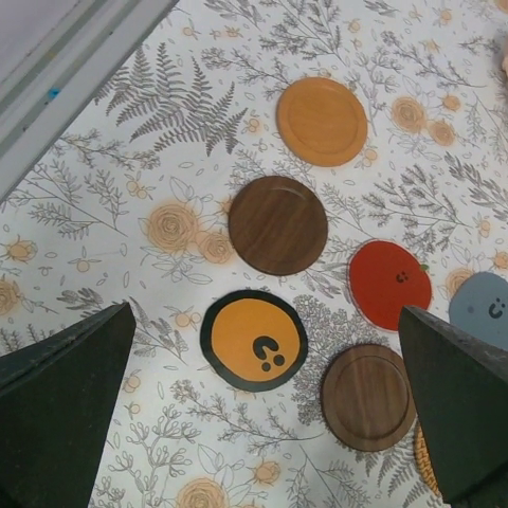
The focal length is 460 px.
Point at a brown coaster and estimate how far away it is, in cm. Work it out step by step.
Pixel: (276, 214)
Opposite edges: (241, 189), (313, 261)
Span in pixels = sqrt((313 - 241)^2 + (261 - 189)^2) = 102 px
Real span ≈ 8.9 cm
Depth = focal length * real span / span in pixels = 460 * 8.9 / 102 = 40.1 cm
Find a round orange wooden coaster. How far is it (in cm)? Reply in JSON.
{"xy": [323, 124], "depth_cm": 43.2}
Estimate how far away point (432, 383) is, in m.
0.119
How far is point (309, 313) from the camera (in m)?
0.396
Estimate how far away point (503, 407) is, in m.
0.084
